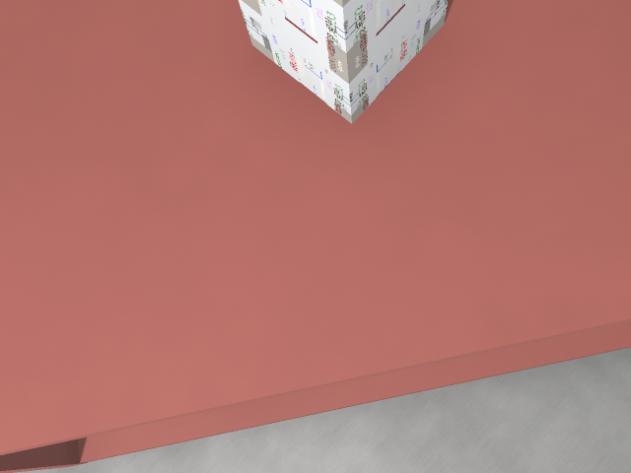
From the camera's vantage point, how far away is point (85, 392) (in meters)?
0.35

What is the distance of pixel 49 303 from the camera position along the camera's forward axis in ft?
1.18

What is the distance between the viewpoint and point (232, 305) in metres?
0.35

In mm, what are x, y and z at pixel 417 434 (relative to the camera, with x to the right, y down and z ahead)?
(81, 157, 613)

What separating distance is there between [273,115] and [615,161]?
162 millimetres

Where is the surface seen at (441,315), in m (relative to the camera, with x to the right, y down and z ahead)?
(0.056, 0.036, 0.345)

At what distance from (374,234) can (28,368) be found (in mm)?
171

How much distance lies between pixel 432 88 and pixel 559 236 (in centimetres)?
9.3

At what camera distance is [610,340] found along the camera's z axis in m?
0.60

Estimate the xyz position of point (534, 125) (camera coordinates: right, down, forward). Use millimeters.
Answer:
(104, -52, 364)

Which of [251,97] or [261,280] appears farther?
[251,97]

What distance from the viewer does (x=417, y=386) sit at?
0.61 meters

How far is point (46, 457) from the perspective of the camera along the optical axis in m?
0.55

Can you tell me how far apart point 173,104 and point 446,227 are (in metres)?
0.15

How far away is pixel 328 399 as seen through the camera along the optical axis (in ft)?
2.00

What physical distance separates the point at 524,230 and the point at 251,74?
0.15 metres

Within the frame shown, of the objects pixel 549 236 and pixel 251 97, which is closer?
pixel 549 236

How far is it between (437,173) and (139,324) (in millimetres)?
155

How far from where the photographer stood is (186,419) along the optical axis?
2.015 ft

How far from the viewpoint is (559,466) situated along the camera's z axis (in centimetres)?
59.9
